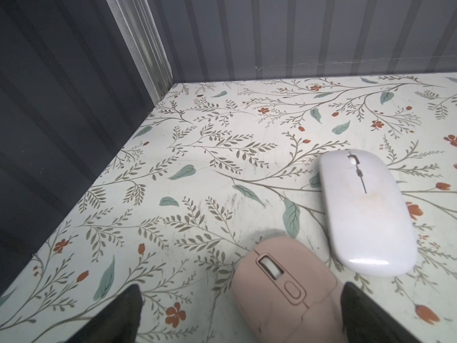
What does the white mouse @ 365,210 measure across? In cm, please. 5.7 centimetres
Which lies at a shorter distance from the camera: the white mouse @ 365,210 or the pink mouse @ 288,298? the pink mouse
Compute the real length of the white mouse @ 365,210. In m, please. 0.102 metres
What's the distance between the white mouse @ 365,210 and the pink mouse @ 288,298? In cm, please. 8.6 centimetres
